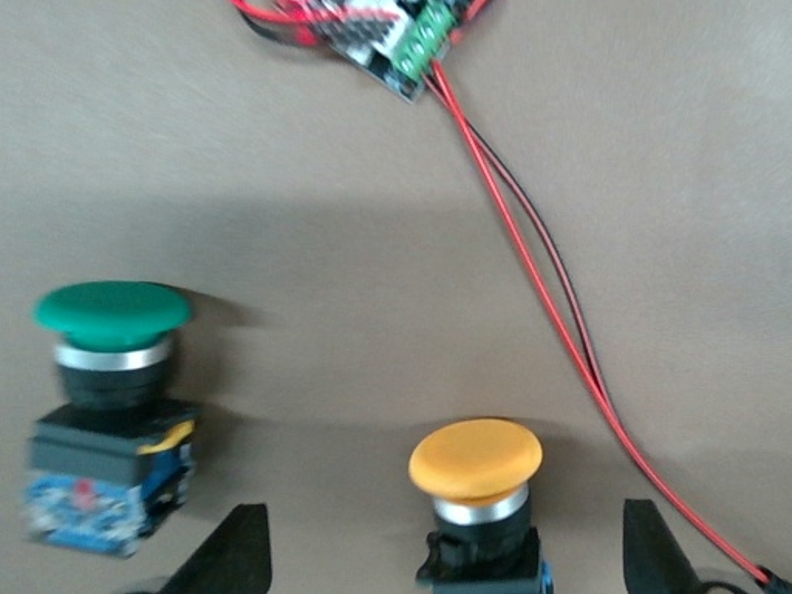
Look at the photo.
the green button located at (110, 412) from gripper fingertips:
10.7 centimeters
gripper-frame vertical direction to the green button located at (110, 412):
up
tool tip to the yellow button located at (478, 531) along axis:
0.7 centimeters
